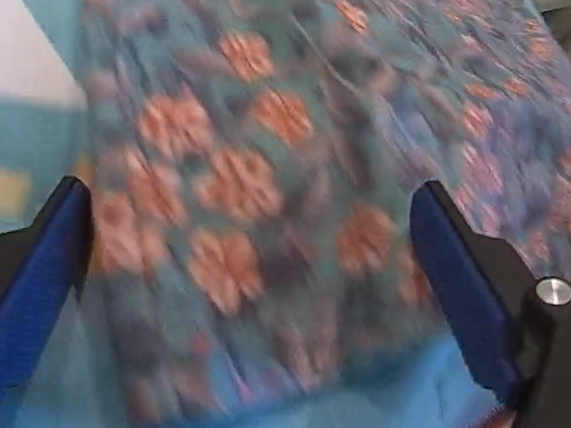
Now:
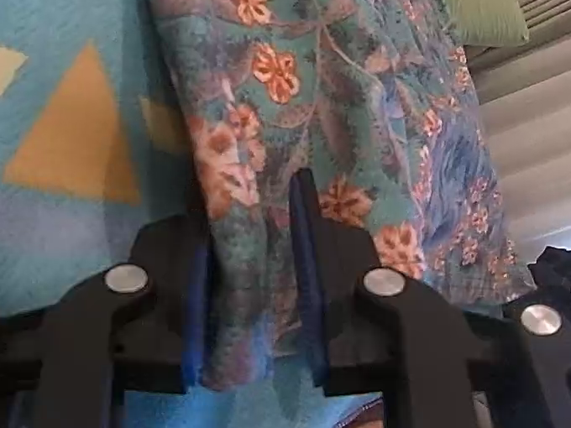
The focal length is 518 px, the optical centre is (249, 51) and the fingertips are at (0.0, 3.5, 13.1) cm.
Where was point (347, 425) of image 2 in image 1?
out of view
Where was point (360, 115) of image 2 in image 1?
[369, 139]
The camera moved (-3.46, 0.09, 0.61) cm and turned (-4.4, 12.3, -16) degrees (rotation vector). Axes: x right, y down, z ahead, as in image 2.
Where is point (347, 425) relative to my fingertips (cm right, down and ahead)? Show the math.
Same point in image 1: out of view, so can't triangulate
Depth ≈ 22.8 cm
Right of the camera ≈ 5.5 cm
Down from the camera ≈ 20.8 cm
Offset = (right, down, depth) - fingertips = (5.5, 20.8, 22.8) - (0.0, 3.5, 13.1) = (5.5, 17.3, 9.7) cm
Would closing now pinch that exact spot? no
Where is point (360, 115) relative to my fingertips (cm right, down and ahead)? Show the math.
Same point in image 1: (369, 139)
Lens distortion: small
With the camera's turn undone = (369, 139) rotated by (4.4, -12.3, 16) degrees = (234, 111)
Parallax in x = 234 - 360 = -126 px
Pixels from centre = 234 - 249 = -15 px
Depth = (focal length * move right - pixels from centre * move ahead) / parallax = (518 * (-3.46) - (-15) * 0.61) / (-126) = (-1792.28 - (-9.15)) / (-126) = -1783.13 / (-126) = 14.2 cm
Right of the camera = (x - centre x) * depth / focal length = (360 - 249) * 14.2 / 518 = 3.0 cm
Down from the camera = (y - centre y) * depth / focal length = (115 - 51) * 14.2 / 518 = 1.8 cm
Offset = (right, down, depth) - fingertips = (3.0, 1.8, 14.2) - (0.0, 3.5, 13.1) = (3.0, -1.7, 1.1) cm
Would closing now pinch that exact spot? maybe
